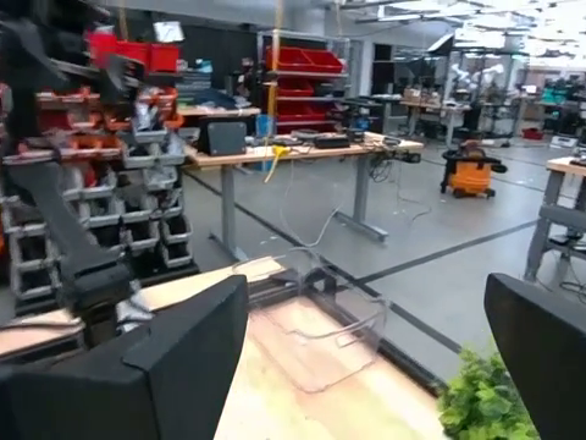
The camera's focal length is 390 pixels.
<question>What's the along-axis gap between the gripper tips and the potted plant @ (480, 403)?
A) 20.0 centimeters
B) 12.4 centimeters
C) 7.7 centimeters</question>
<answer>A</answer>
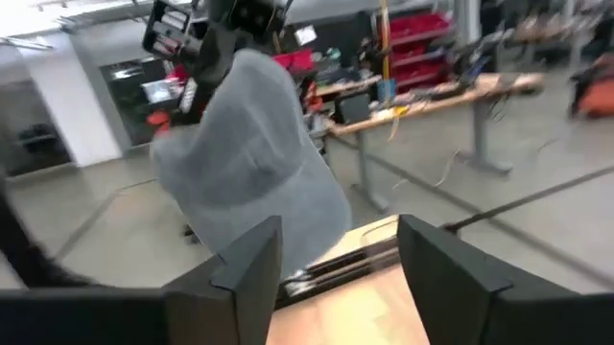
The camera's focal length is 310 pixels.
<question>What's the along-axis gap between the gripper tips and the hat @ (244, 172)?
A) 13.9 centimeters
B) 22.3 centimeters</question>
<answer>A</answer>
